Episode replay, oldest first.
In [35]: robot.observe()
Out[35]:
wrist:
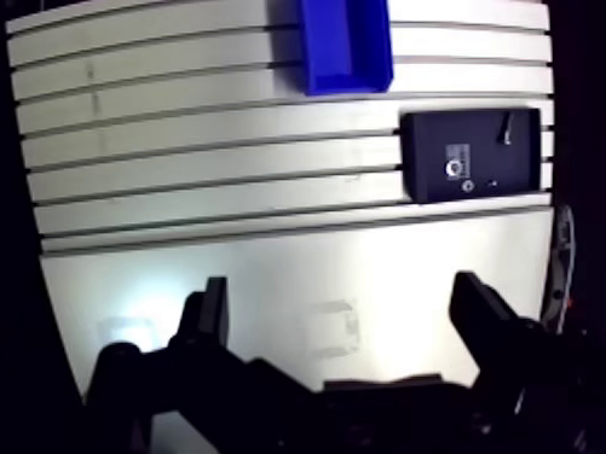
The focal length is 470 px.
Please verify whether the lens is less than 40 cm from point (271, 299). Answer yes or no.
no

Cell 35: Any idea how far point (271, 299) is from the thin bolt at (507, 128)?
Point (271, 299) and the thin bolt at (507, 128) are 42.7 cm apart.

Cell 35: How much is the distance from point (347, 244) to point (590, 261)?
Straight-line distance, point (347, 244) to point (590, 261): 177.4 cm.

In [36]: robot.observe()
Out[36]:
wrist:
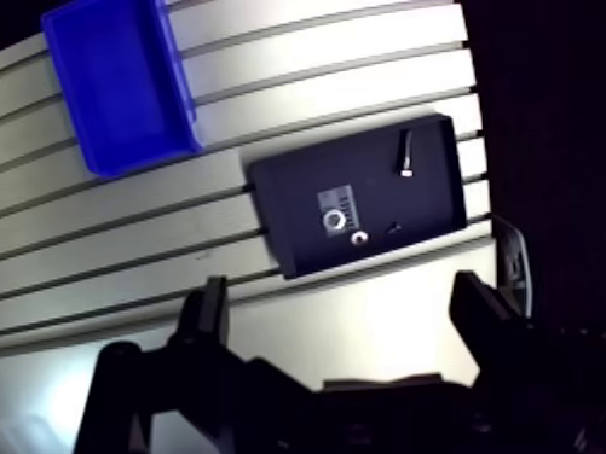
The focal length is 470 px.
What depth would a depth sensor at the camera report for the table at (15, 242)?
The image puts the table at (15, 242) at a depth of 46.4 cm.

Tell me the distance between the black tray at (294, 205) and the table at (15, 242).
The actual distance between the black tray at (294, 205) and the table at (15, 242) is close to 32.5 cm.

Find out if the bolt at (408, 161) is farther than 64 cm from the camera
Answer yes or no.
no

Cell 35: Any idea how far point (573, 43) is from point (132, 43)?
The direct distance between point (573, 43) and point (132, 43) works out to 177.8 cm.

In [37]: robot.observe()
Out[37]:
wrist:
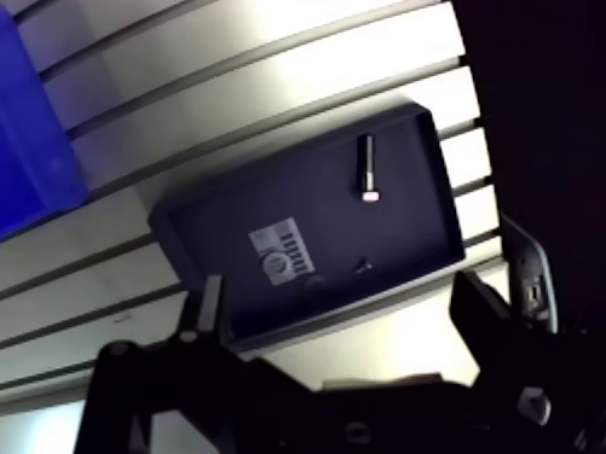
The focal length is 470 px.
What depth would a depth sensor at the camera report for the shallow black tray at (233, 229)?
The shallow black tray at (233, 229) appears at a camera distance of 34.7 cm.

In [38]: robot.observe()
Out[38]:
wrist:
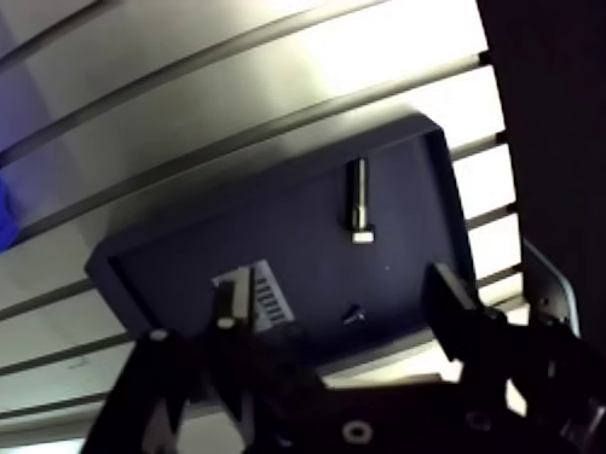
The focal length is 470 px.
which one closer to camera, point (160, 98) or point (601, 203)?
Between point (160, 98) and point (601, 203), the lens is nearest to point (160, 98).

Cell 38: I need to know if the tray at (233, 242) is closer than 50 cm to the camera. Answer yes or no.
yes

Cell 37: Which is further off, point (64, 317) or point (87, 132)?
Between point (87, 132) and point (64, 317), the one that lies farther from the camera is point (64, 317).

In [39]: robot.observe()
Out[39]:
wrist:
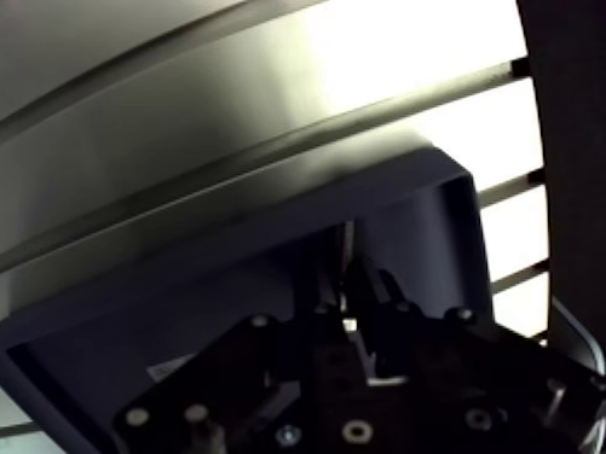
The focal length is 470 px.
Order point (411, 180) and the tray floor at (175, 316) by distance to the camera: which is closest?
Of the tray floor at (175, 316) and point (411, 180), the one nearer the lens is point (411, 180).

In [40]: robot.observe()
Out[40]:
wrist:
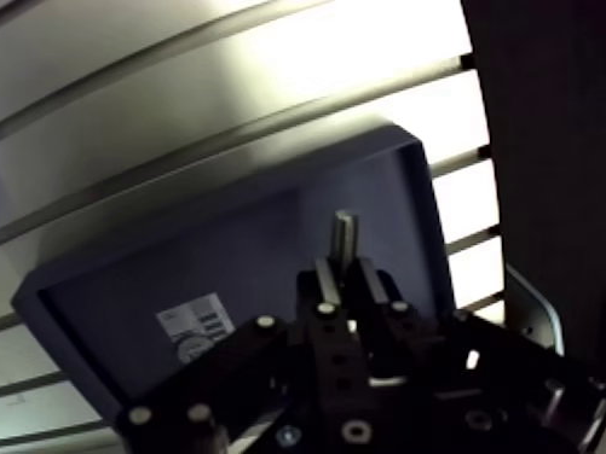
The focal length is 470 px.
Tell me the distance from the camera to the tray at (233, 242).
The distance between the camera and the tray at (233, 242) comes out to 22.7 cm.

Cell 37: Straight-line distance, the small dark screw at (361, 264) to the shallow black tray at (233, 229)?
In the real scene, the small dark screw at (361, 264) and the shallow black tray at (233, 229) are separated by 10.5 cm, point to point.

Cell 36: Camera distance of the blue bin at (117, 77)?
Along the camera's viewing axis, the blue bin at (117, 77) is 41.9 cm out.

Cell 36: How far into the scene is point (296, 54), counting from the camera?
As far as I can tell, point (296, 54) is 43.6 cm from the camera.

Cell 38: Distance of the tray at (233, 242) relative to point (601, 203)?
As the crow flies, point (601, 203) to the tray at (233, 242) is 160.7 cm.

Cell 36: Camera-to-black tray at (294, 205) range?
From where the picture was taken, the black tray at (294, 205) is about 48.3 cm away.

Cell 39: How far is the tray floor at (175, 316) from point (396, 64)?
The segment joining the tray floor at (175, 316) and point (396, 64) has a length of 13.3 cm.

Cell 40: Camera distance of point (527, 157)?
The image puts point (527, 157) at a depth of 133.4 cm.

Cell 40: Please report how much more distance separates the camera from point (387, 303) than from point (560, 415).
Along the viewing axis, point (387, 303) lies beyond point (560, 415) by 4.4 cm.

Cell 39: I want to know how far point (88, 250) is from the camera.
The distance between the lens and point (88, 250) is 17.6 cm.

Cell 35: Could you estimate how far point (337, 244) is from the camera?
The depth of point (337, 244) is 64.7 cm.

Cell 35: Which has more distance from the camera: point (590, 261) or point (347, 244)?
From the camera's viewpoint, the farther of point (347, 244) and point (590, 261) is point (590, 261).

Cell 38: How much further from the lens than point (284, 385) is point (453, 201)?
Along the optical axis, point (453, 201) is offset behind point (284, 385) by 15.6 cm.

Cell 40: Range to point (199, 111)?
The camera is separated from point (199, 111) by 20.2 cm.

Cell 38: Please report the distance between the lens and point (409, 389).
The range from the camera to point (409, 389) is 10.5 cm.

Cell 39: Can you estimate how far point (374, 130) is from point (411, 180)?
The distance from point (411, 180) to point (374, 130) is 2.8 cm.

